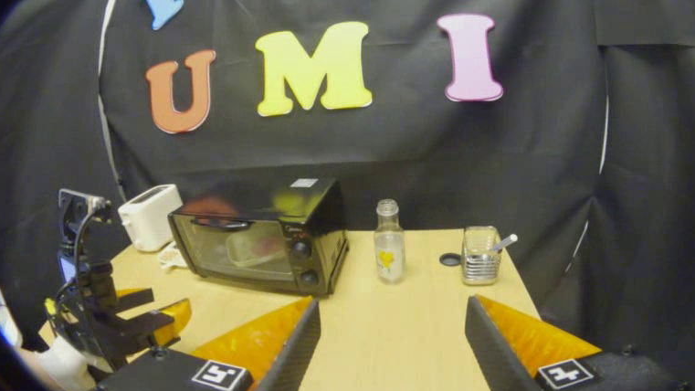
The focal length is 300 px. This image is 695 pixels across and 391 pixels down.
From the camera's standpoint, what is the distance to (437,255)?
666 millimetres

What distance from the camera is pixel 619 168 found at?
0.597m

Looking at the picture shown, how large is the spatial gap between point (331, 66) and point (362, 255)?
608 mm

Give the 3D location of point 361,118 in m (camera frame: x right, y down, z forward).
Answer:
(0.036, -0.253, 0.824)

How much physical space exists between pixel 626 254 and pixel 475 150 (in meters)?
0.634

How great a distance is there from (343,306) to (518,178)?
0.667 metres

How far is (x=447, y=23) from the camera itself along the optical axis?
0.671 m

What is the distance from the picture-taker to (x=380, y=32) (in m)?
0.724

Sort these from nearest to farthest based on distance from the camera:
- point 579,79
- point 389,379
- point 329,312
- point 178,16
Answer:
point 389,379 < point 329,312 < point 579,79 < point 178,16

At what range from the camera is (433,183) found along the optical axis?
0.852 meters

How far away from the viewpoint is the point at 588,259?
767mm

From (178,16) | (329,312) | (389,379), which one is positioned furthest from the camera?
(178,16)

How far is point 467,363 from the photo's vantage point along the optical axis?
0.351 m

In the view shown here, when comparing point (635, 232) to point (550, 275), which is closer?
point (635, 232)

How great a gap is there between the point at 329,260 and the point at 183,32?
1034 millimetres

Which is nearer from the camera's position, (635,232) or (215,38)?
(635,232)

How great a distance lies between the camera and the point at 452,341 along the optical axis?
40.5 cm

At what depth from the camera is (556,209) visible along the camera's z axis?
0.800m

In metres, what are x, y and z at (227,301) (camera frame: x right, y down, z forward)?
(-0.269, 0.260, 0.568)

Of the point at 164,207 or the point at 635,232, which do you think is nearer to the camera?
the point at 635,232

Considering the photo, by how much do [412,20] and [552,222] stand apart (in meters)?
0.873

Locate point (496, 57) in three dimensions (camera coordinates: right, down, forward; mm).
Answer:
(415, -456, 675)

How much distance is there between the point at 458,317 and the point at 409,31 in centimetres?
82.7
